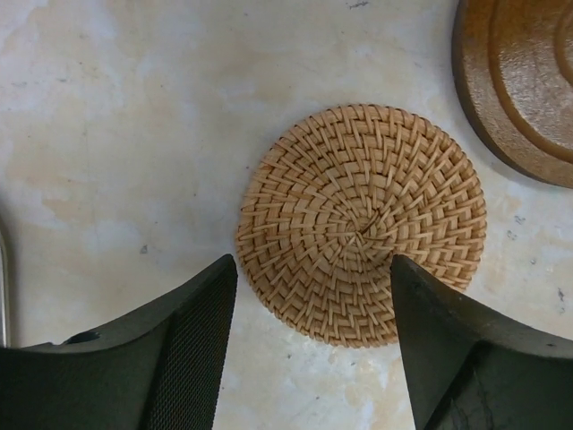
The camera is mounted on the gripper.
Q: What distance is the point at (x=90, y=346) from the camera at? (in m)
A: 0.066 meters
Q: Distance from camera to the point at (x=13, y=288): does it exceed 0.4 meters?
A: No
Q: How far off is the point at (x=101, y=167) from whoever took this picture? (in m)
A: 0.162 meters
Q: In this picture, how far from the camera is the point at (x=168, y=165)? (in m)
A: 0.160 meters
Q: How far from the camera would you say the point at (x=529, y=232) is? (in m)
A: 0.151 meters
